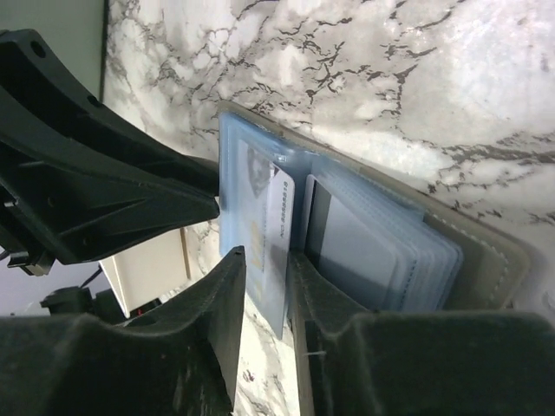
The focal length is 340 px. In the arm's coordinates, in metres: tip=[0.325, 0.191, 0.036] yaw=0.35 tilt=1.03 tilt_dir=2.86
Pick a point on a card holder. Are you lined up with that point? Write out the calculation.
Card holder: at (494, 268)
Where the gripper would land if lowered straight down: (275, 252)
Gap right in the image ≈ 0.081 m
Gap up in the image ≈ 0.020 m, ignoring height (the point only appears below the landing spot because of the viewpoint)
Image right, in the arm's axes = (cos(yaw), sin(yaw)) = (cos(0.35), sin(0.35)) = (0.939, 0.343)
Image up, in the arm's axes = (-sin(yaw), cos(yaw)) = (-0.343, 0.939)
Move = gap right × image right + gap up × image up = 0.081 × (0.939, 0.343) + 0.020 × (-0.343, 0.939) = (0.069, 0.047) m
Goal = tip + move = (0.325, 0.191) + (0.069, 0.047) = (0.394, 0.238) m
Length of the move = √(0.069² + 0.047²) = 0.083 m
Lined up (within 0.02 m)? 0.083 ≥ 0.02, so no
